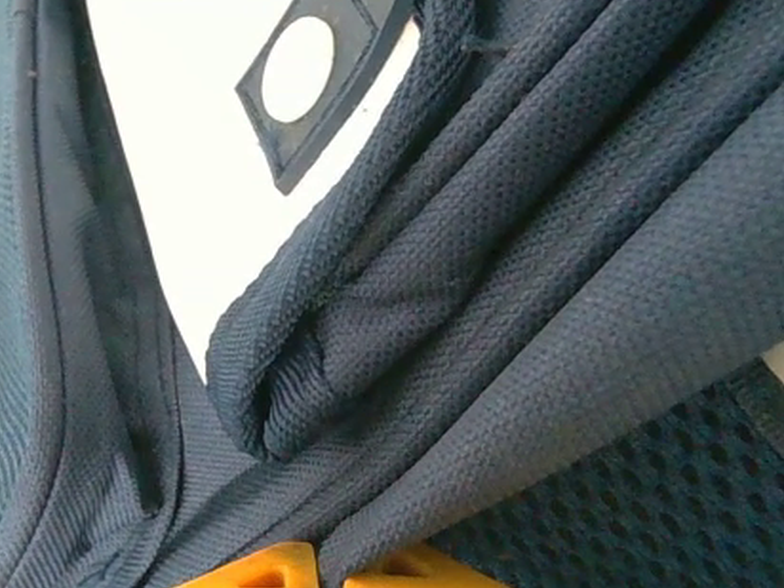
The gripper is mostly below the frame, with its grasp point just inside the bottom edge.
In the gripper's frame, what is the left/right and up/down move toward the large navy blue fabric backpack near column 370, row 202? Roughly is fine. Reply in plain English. Lining the jaws up with the large navy blue fabric backpack requires a translation of 0 cm right and 4 cm up.
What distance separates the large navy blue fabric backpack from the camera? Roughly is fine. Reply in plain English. From the lens, the large navy blue fabric backpack is about 8 cm away.
